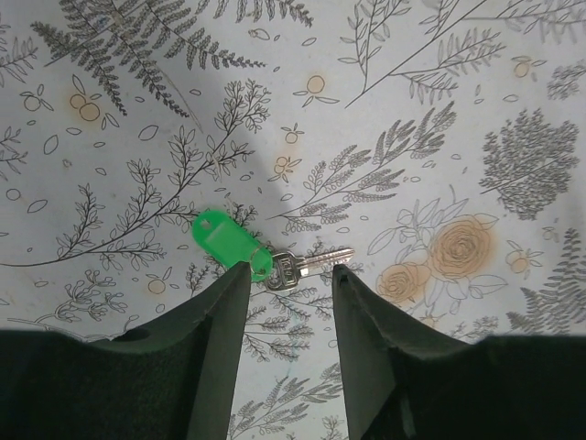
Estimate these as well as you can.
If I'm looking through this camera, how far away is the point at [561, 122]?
The depth is 19.2 cm.
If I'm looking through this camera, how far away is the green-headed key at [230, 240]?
The depth is 18.6 cm.
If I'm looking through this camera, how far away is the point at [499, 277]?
The depth is 22.0 cm.
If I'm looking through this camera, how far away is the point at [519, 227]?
The depth is 21.0 cm.
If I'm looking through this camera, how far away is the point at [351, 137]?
The depth is 18.1 cm.
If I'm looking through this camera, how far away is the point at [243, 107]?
The depth is 17.0 cm.
